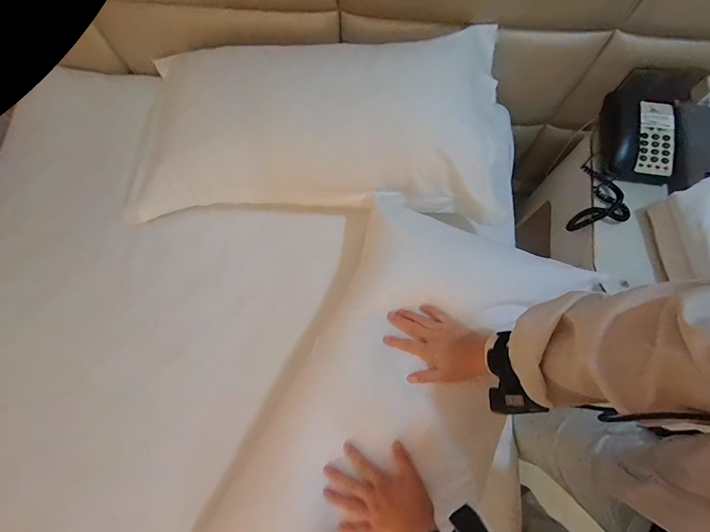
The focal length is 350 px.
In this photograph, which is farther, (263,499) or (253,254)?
(253,254)

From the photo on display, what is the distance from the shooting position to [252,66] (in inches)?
29.81

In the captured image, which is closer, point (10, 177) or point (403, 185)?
point (403, 185)

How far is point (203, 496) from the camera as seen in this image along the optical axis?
62.1 cm

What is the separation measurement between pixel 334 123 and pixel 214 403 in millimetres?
656

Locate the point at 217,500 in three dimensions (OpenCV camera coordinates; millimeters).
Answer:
(-246, 420, 625)

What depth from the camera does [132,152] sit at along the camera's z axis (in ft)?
2.804

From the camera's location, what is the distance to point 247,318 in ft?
2.766

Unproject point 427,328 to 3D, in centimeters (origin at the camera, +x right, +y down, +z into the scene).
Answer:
(12.0, 10.3, 57.7)

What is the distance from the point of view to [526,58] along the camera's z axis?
89.8 centimetres

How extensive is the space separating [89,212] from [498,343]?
2.987ft

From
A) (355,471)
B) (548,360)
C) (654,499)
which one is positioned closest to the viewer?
(654,499)

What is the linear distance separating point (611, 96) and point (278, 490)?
1.100 m

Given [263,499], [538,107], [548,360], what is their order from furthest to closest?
[538,107]
[263,499]
[548,360]

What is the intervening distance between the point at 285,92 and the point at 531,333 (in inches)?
26.64

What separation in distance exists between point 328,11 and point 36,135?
2.647ft

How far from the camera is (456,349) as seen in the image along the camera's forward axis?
21.77 inches

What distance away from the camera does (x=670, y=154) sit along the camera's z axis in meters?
0.796

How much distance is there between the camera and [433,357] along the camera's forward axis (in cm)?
56.0

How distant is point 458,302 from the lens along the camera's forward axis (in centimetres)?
61.3

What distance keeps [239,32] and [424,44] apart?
47.3cm

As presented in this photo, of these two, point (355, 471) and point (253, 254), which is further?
point (253, 254)

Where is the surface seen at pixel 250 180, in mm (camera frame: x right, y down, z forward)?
(-249, -203, 831)
